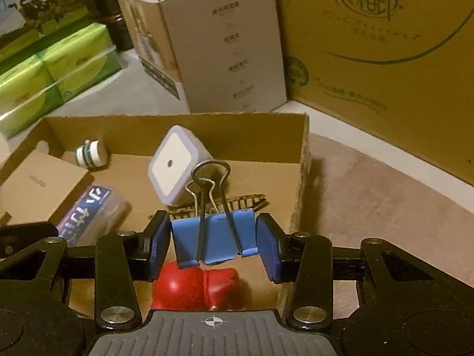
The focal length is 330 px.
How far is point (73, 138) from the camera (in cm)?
40.9
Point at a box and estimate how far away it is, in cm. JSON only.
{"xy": [205, 36], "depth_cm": 30.9}
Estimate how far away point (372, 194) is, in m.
0.282
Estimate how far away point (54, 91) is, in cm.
53.1
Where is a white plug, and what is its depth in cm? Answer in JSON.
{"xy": [181, 149], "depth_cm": 30.6}
